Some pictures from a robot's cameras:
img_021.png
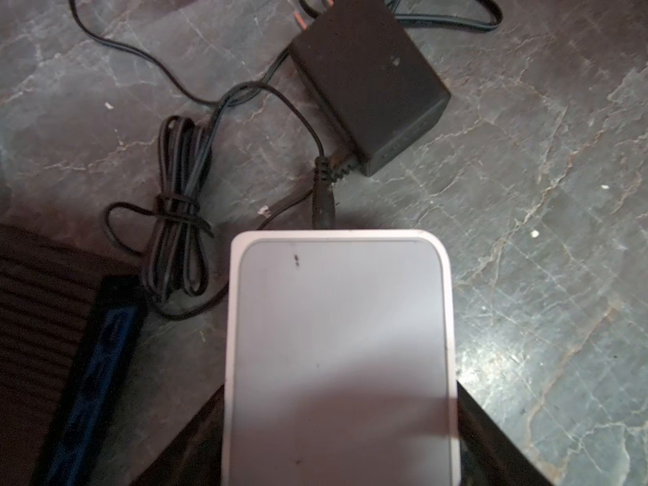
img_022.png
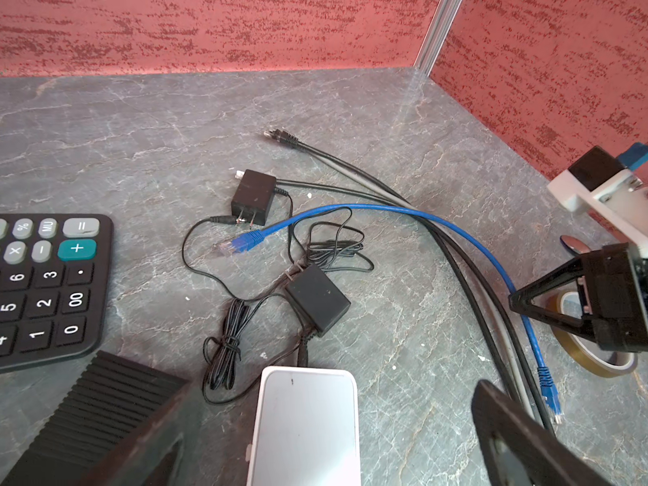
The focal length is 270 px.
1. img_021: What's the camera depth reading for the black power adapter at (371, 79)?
9.1 centimeters
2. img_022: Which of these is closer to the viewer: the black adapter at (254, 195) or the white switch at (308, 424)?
the white switch
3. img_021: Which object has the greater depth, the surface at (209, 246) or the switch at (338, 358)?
the surface at (209, 246)
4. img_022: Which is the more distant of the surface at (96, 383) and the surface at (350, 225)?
the surface at (350, 225)
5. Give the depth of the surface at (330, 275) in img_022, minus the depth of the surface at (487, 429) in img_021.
21.2 centimeters
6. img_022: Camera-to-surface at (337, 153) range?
39.9 centimeters
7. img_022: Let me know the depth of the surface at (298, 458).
17.4 centimeters
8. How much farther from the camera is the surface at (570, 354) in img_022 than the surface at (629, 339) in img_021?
17.7 centimeters
